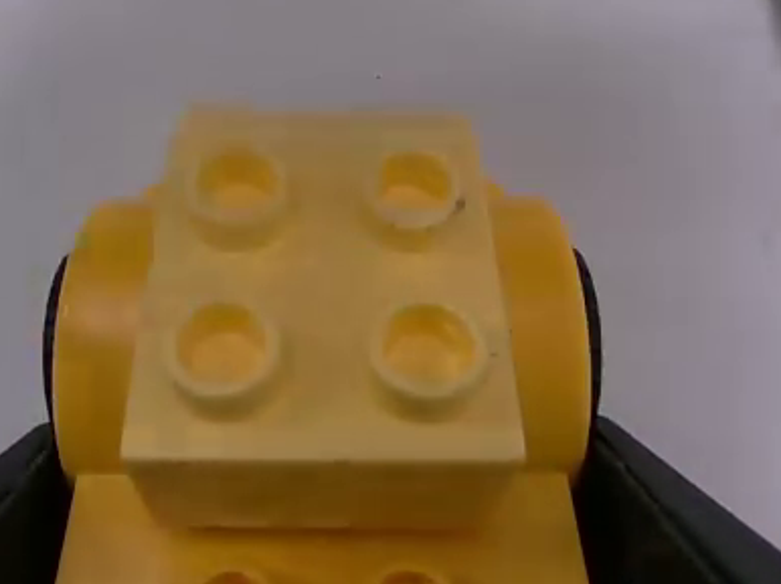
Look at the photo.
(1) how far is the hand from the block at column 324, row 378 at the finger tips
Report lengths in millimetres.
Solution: About 35 millimetres.
